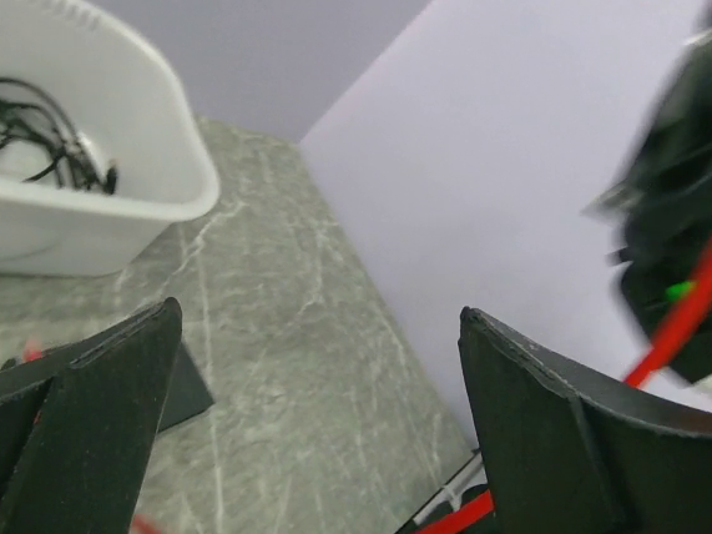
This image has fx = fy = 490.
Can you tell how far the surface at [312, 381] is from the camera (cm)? I'd estimate 64.3 cm.
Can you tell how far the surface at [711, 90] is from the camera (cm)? I'd estimate 21.5 cm.
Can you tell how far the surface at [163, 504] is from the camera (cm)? I'd estimate 41.5 cm.
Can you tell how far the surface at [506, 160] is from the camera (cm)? I'd estimate 81.2 cm.
